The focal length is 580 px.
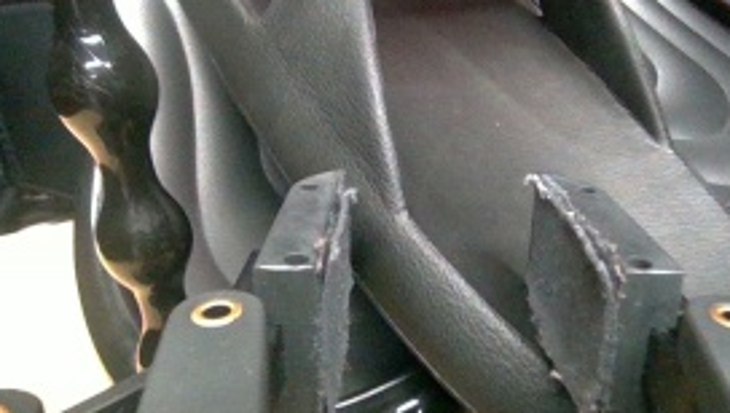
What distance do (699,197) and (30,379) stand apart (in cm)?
30.5

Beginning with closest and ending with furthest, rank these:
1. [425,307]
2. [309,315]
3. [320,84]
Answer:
[309,315]
[425,307]
[320,84]

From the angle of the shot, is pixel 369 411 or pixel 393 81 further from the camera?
pixel 393 81

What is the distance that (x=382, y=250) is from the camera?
10.1 centimetres

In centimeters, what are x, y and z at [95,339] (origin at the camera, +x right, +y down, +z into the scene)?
(-6.2, 3.1, 13.7)

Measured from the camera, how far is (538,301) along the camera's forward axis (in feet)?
0.319

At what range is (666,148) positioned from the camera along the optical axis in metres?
0.155

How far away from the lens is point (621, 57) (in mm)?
175

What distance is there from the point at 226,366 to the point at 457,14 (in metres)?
0.159

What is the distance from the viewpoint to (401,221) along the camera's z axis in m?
0.102

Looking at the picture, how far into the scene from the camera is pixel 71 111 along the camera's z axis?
9.3 centimetres

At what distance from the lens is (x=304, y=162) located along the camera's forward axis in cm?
12.0

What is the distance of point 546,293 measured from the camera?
9.4 cm

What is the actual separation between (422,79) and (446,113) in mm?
15

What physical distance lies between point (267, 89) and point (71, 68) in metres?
0.050

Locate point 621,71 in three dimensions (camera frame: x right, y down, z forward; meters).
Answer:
(0.078, -0.041, 0.174)

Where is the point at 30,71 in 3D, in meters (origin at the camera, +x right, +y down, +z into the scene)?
(-0.900, -0.366, 1.582)

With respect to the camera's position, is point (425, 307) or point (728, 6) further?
point (728, 6)

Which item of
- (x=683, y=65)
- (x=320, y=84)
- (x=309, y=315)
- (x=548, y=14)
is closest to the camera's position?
(x=309, y=315)

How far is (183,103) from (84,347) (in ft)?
0.621

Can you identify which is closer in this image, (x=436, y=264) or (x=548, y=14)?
(x=436, y=264)

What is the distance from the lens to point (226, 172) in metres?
0.171
